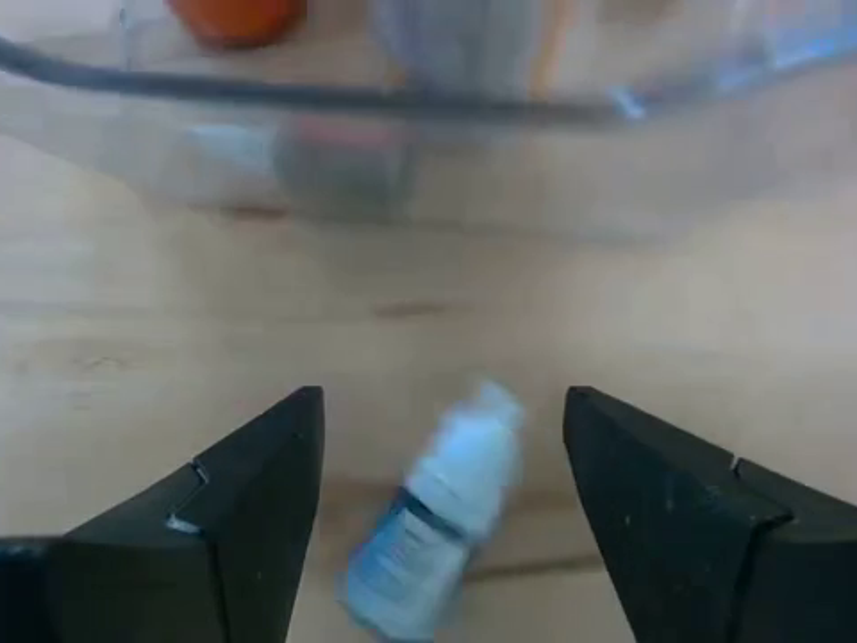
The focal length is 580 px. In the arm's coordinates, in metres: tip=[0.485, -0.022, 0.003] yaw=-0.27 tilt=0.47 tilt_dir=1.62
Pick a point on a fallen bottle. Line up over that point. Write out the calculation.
Fallen bottle: pixel (441, 501)
Spot straight below the gripper: (462, 414)
Offset right in the picture ≈ -0.004 m
Offset up in the picture ≈ -0.017 m
Picture right, in the arm's axes = (cos(yaw), sin(yaw)) = (cos(-0.27), sin(-0.27)) = (0.964, -0.267)
Picture up, in the arm's axes = (-sin(yaw), cos(yaw)) = (0.267, 0.964)
Move = offset right × picture right + offset up × picture up = -0.004 × (0.964, -0.267) + (-0.017) × (0.267, 0.964) = (-0.008, -0.015) m
New position = tip + move = (0.485, -0.022) + (-0.008, -0.015) = (0.477, -0.037) m
Distance to move = √((-0.008)² + (-0.015)²) = 0.017 m
Lined up to begin with (within 0.02 m)? 0.017 < 0.02, so yes
